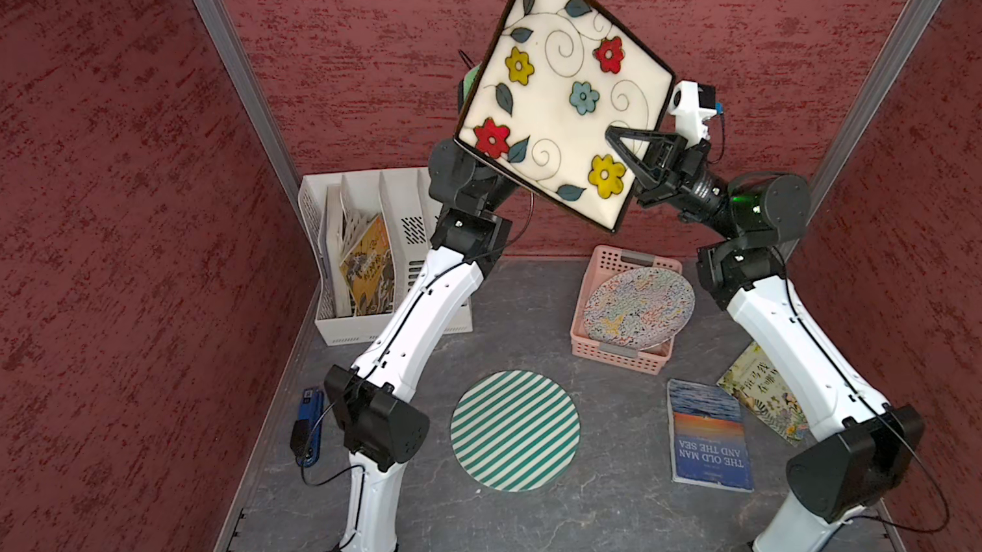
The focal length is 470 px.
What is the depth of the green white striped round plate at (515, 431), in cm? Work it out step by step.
Edge pixels: (515, 369), (515, 493)
True span: about 25.3 cm
Span in pixels = 493 - 369 = 124 px
Distance = focal length * true span / span in pixels = 470 * 25.3 / 124 = 95.9 cm
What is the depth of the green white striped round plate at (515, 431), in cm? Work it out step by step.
Edge pixels: (450, 431), (580, 431)
True span: about 25.7 cm
Span in pixels = 580 - 450 = 130 px
Distance = focal length * true span / span in pixels = 470 * 25.7 / 130 = 92.9 cm
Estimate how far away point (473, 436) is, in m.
0.921
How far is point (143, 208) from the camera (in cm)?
68.1
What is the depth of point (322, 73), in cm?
89.7
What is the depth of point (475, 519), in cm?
83.0
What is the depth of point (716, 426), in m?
0.939
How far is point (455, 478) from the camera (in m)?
0.873
